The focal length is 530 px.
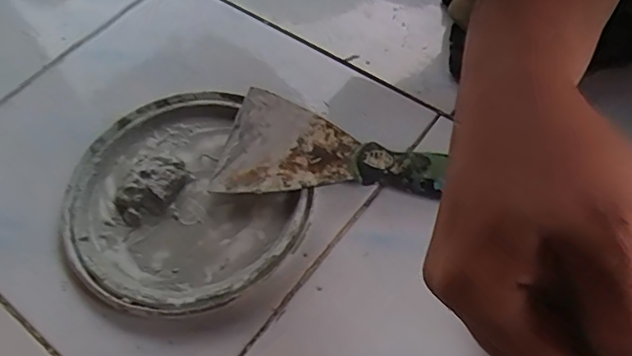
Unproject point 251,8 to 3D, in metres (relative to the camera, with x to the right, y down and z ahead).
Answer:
(-0.068, -0.180, 0.563)

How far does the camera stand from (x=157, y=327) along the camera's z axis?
1.088 ft

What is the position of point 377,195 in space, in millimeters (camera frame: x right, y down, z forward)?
(44, 13, 379)

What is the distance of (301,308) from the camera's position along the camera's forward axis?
1.111 feet

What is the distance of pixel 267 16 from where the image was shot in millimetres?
545

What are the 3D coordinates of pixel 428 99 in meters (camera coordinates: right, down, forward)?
(0.100, -0.070, 0.475)

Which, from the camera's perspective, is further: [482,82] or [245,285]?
[245,285]

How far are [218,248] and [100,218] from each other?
9.0 cm

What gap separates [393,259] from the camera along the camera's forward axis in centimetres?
34.9

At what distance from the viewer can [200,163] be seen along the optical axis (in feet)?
1.30

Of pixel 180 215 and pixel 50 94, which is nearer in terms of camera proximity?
pixel 180 215

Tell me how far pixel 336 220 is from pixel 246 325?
9.2cm

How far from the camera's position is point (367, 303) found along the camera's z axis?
337mm

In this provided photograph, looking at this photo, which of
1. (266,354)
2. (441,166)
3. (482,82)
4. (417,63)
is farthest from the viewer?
(417,63)

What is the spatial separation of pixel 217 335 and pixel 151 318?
0.140ft

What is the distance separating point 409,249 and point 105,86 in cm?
38.0

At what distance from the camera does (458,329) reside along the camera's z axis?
321 mm

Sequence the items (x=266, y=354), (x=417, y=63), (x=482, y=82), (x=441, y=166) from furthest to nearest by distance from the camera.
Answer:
(x=417, y=63) → (x=441, y=166) → (x=266, y=354) → (x=482, y=82)

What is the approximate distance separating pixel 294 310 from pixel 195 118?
17.4 centimetres

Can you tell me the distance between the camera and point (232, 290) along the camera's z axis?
1.097 ft

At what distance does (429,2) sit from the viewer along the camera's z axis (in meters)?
0.55

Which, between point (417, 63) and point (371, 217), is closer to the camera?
point (371, 217)

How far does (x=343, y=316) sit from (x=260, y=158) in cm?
12.6
